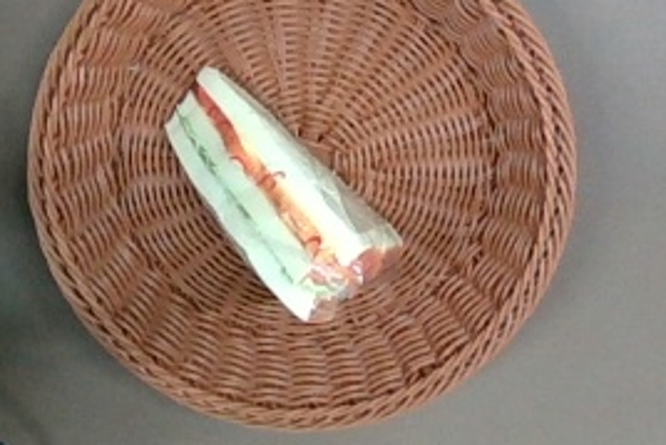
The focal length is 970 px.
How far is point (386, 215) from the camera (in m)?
0.564
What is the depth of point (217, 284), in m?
0.573
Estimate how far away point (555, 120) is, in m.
0.513
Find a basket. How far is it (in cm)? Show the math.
Position in the image: (354, 21)
Endpoints: (31, 164), (572, 164)
Size in pixels = 572 - 31 = 541 px
Actual size ~ 29.0 cm
Distance = focal length * actual size / size in pixels = 970 * 29.0 / 541 = 52.0 cm
